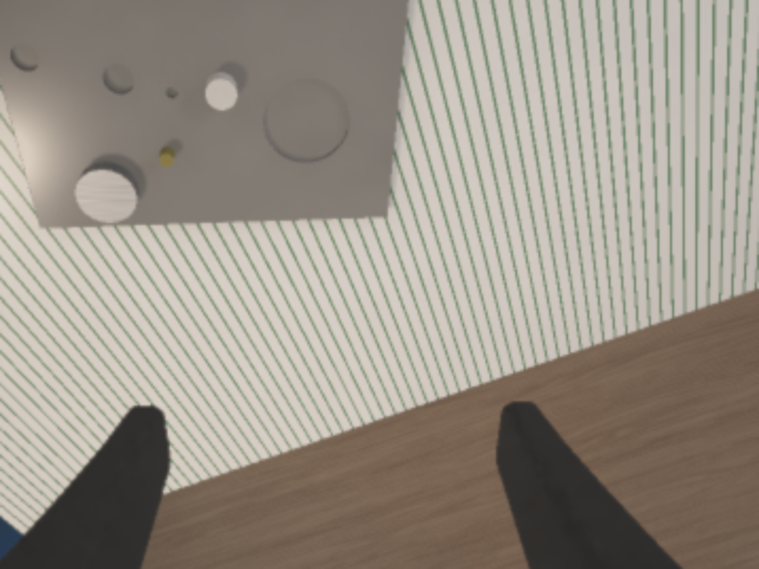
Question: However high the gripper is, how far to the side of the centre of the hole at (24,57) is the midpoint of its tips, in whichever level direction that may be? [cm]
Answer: 11.5 cm.

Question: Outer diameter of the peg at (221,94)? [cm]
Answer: 1.5 cm.

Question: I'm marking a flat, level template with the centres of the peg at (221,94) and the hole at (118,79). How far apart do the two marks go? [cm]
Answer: 4.9 cm.

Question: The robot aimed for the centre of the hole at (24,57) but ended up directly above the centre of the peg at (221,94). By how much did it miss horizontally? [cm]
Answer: 9.1 cm.

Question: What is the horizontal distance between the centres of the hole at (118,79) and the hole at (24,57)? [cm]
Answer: 4.2 cm.

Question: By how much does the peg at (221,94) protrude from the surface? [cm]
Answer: 1.0 cm.

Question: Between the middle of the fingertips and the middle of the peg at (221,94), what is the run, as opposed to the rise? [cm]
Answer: 2.6 cm.

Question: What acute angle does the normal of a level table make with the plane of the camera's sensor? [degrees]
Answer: 53 deg.

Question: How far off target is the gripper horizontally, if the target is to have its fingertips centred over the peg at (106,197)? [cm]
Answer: 10.8 cm.

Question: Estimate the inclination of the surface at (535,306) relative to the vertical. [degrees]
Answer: 90 deg.

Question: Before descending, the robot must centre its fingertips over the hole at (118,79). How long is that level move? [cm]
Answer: 7.4 cm.

